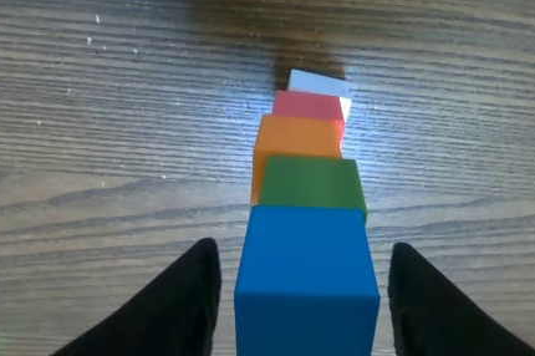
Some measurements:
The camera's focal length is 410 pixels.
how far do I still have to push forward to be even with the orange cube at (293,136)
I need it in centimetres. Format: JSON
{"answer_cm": 3.5}
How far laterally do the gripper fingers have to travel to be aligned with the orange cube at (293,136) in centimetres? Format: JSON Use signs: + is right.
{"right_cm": -0.4}
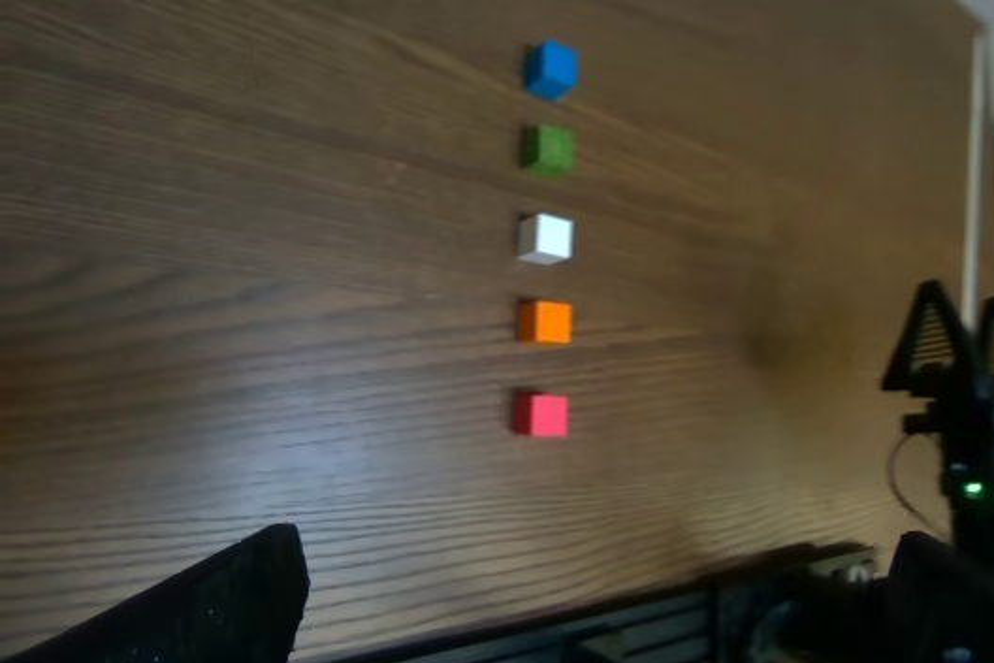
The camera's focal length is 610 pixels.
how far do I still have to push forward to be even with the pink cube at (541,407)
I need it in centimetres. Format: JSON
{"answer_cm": 26.4}
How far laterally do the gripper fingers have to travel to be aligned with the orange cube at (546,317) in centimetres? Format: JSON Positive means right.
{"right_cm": -4.7}
